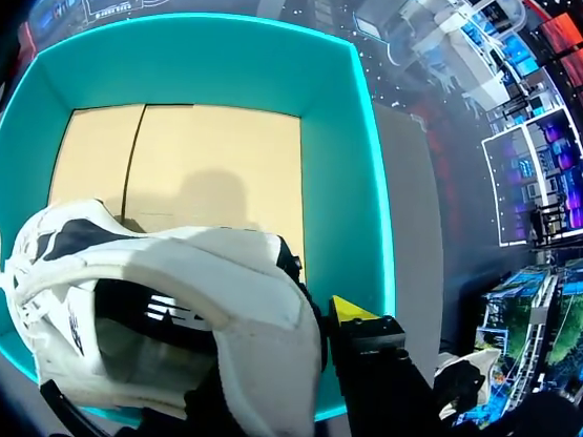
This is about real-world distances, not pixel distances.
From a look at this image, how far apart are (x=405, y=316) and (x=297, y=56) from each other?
371 mm

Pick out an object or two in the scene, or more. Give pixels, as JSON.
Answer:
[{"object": "white shoe", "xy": [181, 302]}]

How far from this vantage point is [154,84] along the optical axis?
0.185 meters

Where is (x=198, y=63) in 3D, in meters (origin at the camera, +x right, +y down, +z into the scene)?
(-0.098, -0.154, 0.170)

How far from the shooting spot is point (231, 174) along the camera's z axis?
0.241m

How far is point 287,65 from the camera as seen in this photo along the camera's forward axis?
18.5cm

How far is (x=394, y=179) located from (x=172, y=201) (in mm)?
314

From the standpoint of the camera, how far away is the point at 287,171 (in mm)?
262

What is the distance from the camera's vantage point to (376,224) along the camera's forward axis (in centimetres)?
13.4

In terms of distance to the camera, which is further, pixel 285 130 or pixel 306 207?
pixel 285 130

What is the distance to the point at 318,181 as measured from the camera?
0.717 feet

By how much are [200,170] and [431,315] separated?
0.416m

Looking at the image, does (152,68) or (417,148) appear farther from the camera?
(417,148)

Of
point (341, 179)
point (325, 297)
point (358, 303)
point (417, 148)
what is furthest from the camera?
point (417, 148)

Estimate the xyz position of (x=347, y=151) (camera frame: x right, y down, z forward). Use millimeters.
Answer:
(44, -53, 169)

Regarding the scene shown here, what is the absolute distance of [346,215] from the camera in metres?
0.169

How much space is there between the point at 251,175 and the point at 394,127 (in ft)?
0.900

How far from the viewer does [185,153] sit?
227 mm
